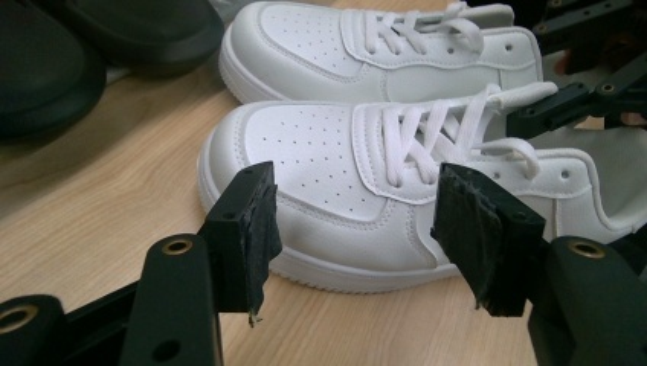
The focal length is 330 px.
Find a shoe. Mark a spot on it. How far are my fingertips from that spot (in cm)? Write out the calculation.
Where the fingertips would meet: at (353, 202), depth ≈ 11.2 cm
Shoe: at (305, 52), depth ≈ 20.5 cm
Forward = object depth − fingertip depth = 20.5 − 11.2 = 9.3 cm
Right of the fingertips ≈ -2.1 cm
Down from the fingertips ≈ -8.7 cm
Straight-line distance = √(forward² + right² + down²) = √(9.3² + (-2.1)² + (-8.7)²) = 12.9 cm
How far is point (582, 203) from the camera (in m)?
0.165
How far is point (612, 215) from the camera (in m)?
0.182
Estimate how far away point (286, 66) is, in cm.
20.4
